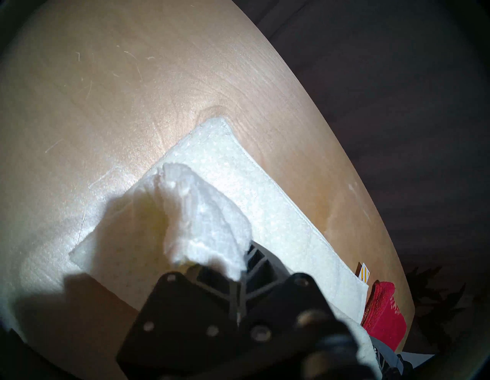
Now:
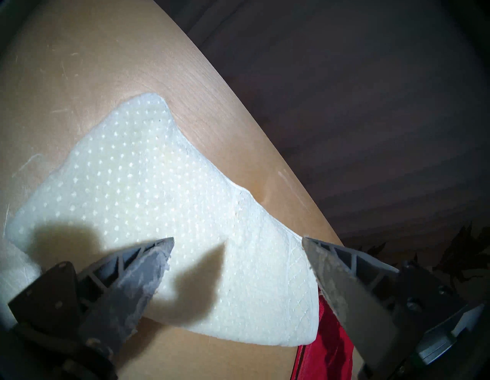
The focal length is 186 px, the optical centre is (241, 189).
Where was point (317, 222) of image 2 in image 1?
[379, 240]
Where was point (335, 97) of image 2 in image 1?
[410, 99]
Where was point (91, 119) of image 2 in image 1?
[172, 131]
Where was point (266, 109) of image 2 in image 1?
[334, 104]
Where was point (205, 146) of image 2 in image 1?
[276, 157]
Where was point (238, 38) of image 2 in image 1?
[308, 29]
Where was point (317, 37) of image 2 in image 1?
[393, 34]
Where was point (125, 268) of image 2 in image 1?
on the gripper
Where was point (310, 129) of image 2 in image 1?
[381, 131]
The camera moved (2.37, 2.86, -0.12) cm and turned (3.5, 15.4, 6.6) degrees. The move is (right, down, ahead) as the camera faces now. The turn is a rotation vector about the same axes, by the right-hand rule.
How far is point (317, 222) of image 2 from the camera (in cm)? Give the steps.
Same point in image 1: (379, 240)
Lens distortion: too large to triangulate
Estimated depth ≈ 43.1 cm
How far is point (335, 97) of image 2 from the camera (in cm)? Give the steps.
Same point in image 1: (410, 99)
Lens distortion: too large to triangulate
Estimated depth ≈ 73.1 cm
